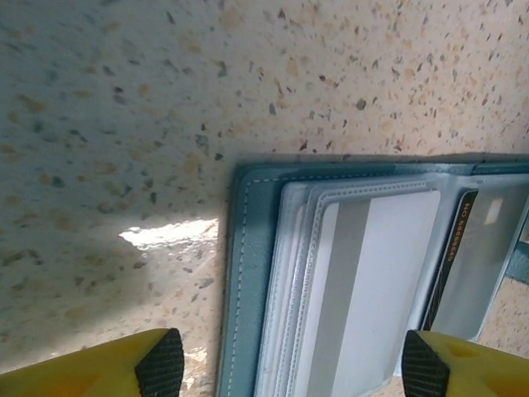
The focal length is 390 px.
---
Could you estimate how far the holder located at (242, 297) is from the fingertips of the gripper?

0.025 m.

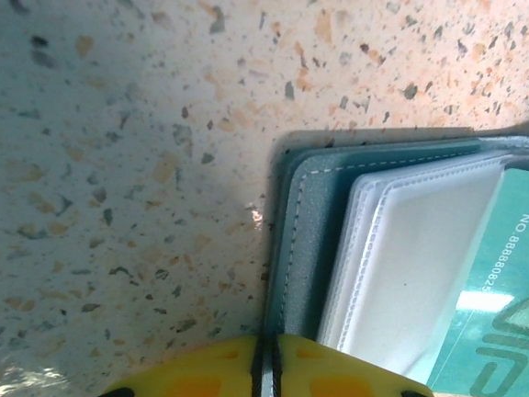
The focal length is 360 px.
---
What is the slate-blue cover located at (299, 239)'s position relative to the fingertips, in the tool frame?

Right by 0.007 m, then up by 0.034 m, then forward by 0.000 m.

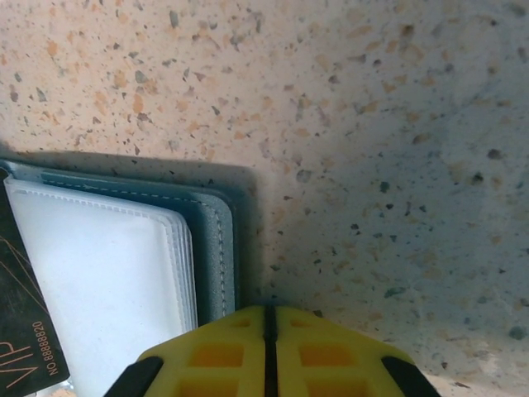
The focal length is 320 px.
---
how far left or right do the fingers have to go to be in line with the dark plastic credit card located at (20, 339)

Left by 0.090 m.

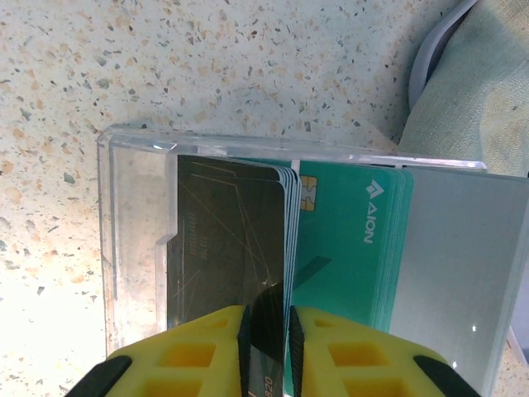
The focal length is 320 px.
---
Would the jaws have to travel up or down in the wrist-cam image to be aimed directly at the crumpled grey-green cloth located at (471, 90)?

Up.

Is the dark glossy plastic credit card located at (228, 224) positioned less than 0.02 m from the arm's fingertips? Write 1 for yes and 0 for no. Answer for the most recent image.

0

